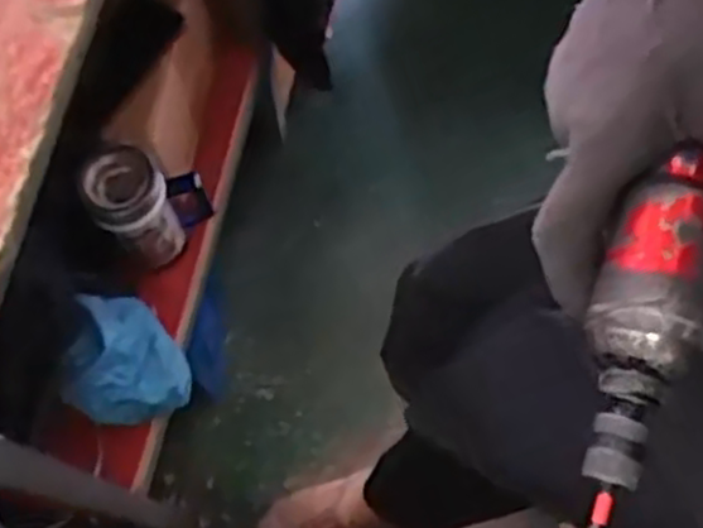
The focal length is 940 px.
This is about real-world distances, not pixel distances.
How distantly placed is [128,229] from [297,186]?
0.464 metres

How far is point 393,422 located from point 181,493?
305 mm

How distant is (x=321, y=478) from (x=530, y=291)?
30.35 inches

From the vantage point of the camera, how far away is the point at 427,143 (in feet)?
4.667

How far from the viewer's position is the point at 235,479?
1290 mm

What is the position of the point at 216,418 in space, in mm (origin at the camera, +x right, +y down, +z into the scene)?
(-189, 216, 1310)

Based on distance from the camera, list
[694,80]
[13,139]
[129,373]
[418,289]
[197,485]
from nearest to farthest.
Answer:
[694,80] → [13,139] → [418,289] → [129,373] → [197,485]

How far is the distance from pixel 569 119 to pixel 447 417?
0.381 metres

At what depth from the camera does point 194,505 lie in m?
1.271

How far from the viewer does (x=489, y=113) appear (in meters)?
1.429

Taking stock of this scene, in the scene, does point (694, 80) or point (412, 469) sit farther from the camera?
point (412, 469)

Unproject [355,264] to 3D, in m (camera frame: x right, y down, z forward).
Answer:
(0.006, 0.001, 1.416)

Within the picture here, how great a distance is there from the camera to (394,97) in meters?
1.396

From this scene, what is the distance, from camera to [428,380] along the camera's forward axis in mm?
650

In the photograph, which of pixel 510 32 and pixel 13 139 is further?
pixel 510 32

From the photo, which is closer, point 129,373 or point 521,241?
point 521,241

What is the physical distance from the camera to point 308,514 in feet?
3.895

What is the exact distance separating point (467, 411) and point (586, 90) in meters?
0.365

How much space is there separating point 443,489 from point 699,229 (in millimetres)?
848

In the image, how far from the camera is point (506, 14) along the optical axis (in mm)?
1374

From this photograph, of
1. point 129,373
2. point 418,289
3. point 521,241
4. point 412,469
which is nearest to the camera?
point 521,241

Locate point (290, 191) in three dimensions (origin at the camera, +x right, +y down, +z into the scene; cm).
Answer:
(-8.9, -10.7, 137.5)

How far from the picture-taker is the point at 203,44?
106.7cm
